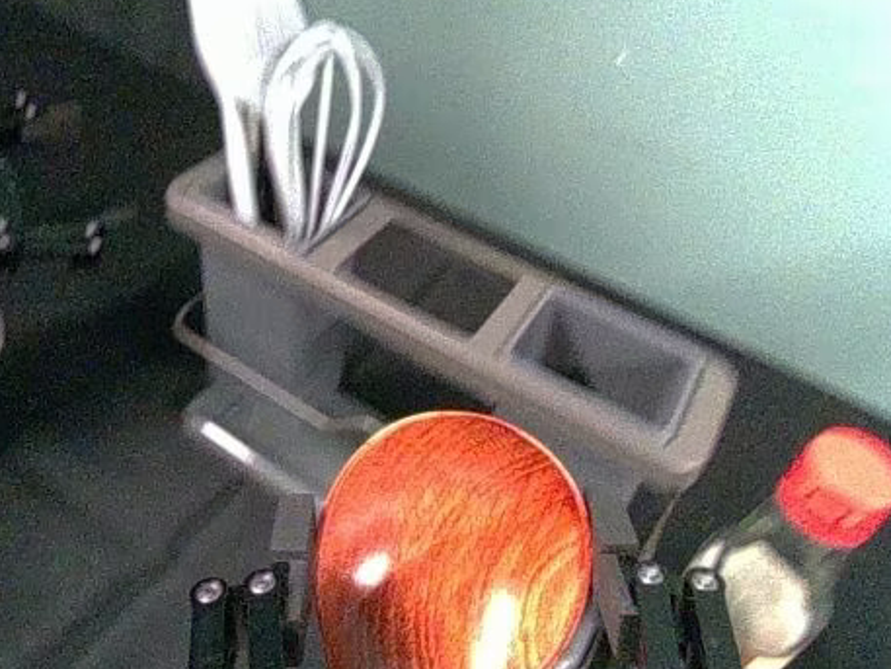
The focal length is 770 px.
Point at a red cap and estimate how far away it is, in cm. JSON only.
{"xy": [847, 484], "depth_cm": 23.7}
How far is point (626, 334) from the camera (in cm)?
29.5
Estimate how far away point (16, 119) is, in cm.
42.0
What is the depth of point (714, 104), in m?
0.75
